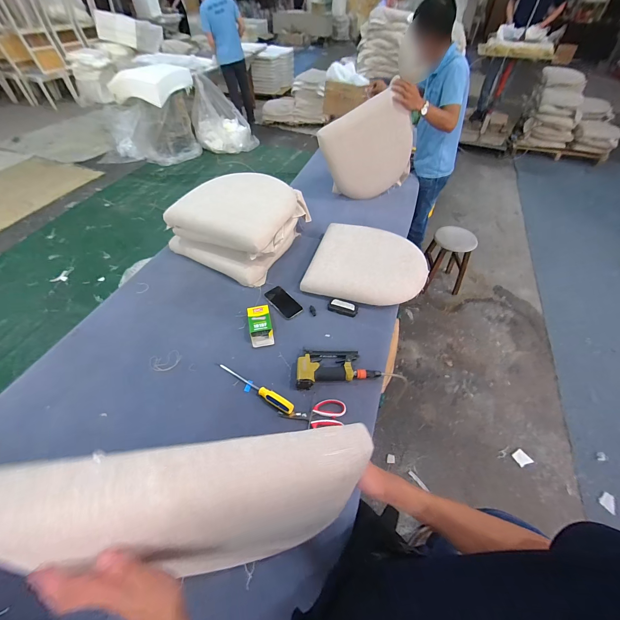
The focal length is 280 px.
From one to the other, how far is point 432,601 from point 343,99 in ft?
8.49

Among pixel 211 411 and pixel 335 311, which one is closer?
pixel 211 411

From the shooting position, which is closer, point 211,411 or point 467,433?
point 211,411

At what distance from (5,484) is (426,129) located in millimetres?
2204

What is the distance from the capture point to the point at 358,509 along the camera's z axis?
25.89 inches

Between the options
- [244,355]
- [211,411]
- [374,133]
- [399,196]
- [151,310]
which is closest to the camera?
[211,411]

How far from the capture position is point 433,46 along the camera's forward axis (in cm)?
149.3

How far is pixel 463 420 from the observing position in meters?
1.46

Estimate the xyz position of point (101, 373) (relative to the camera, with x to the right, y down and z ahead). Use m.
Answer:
(-0.632, 0.193, 0.846)

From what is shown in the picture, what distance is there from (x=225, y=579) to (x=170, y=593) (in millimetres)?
303

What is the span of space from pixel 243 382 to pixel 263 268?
18.99 inches

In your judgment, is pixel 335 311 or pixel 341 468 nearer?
pixel 341 468

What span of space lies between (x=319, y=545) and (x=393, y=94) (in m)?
1.70

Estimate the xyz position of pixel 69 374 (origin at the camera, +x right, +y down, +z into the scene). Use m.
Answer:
(-0.718, 0.193, 0.831)

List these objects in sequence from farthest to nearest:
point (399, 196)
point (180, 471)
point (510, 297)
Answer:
1. point (510, 297)
2. point (399, 196)
3. point (180, 471)

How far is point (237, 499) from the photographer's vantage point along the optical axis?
0.31 m

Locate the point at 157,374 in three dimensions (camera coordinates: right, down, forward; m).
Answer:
(-0.472, 0.200, 0.861)

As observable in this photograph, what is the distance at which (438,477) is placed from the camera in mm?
1356

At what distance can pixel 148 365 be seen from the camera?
87.6 cm

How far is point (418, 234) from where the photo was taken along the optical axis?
205.9 centimetres

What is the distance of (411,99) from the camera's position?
1314 millimetres

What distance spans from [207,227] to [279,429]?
2.688 feet

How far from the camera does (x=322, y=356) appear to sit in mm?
908
